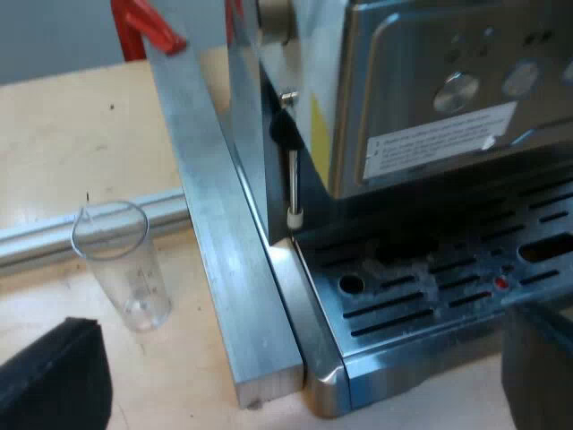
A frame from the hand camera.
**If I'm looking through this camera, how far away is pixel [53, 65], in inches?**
The camera is 30.2 inches from pixel [53, 65].

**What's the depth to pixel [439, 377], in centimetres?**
Approximately 43.6 centimetres.

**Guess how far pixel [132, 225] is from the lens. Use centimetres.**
Around 40.6 centimetres.

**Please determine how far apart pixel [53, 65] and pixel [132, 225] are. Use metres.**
Approximately 0.478 metres.

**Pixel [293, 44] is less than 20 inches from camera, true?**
yes

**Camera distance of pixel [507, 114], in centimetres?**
I'd estimate 24.1 centimetres.

